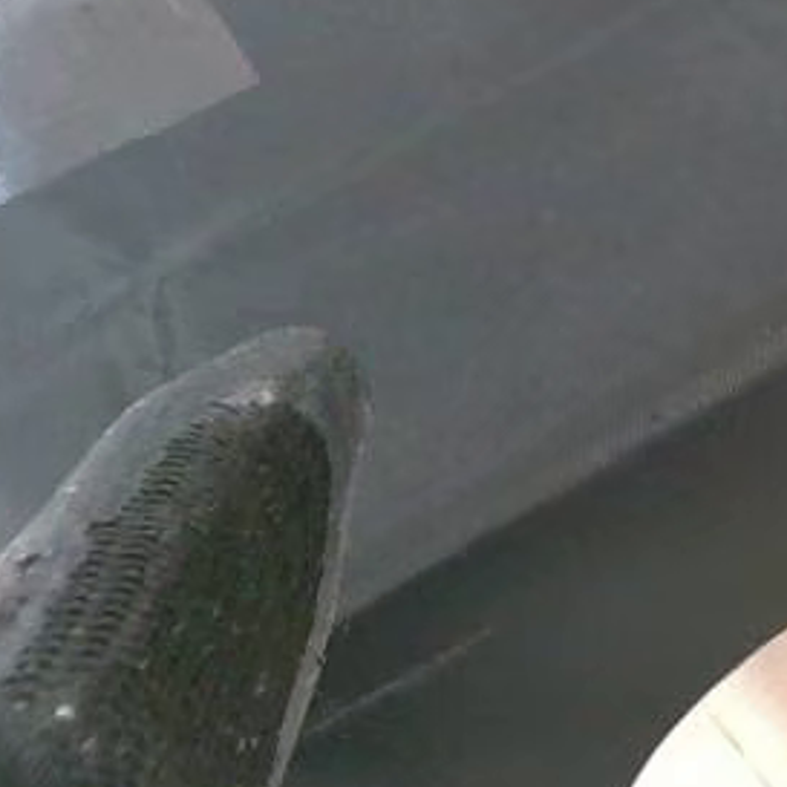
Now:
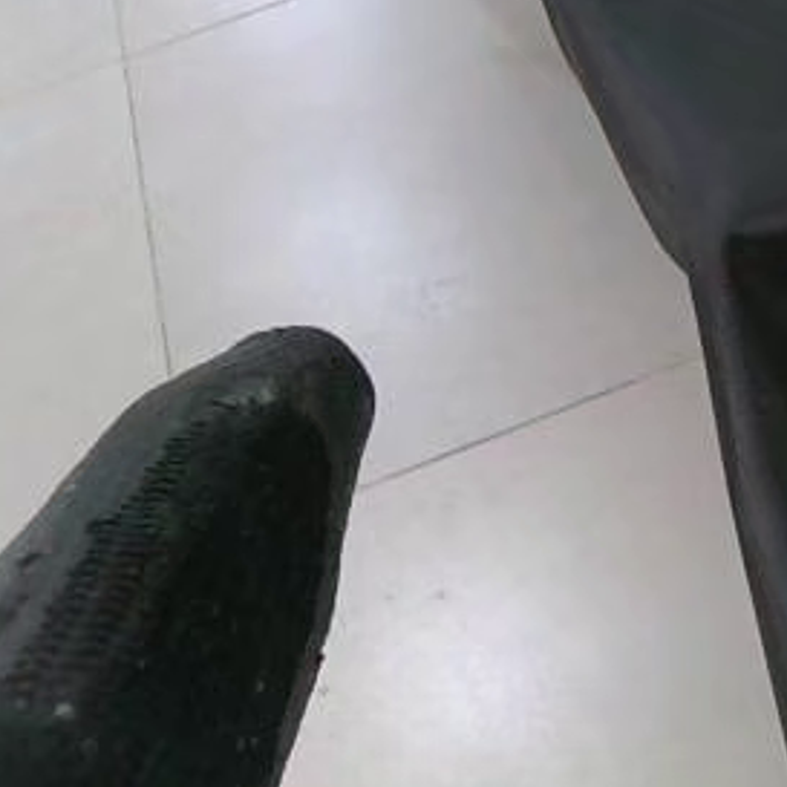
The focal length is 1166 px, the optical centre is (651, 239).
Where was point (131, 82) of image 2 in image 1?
out of view
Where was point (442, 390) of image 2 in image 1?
hidden
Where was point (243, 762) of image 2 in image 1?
on the gripper
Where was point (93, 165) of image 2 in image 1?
out of view
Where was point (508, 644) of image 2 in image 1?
out of view
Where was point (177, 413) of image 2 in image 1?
on the gripper
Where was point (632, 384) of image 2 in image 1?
hidden
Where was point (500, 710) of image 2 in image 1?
out of view
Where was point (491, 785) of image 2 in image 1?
out of view
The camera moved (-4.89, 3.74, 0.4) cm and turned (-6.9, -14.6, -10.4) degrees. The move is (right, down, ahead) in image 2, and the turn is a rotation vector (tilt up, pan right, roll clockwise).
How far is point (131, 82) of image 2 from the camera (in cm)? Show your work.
In image 1: out of view, so can't triangulate
Estimated depth ≈ 115.2 cm
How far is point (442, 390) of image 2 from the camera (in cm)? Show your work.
In image 1: hidden, so can't triangulate
Estimated depth ≈ 91.1 cm
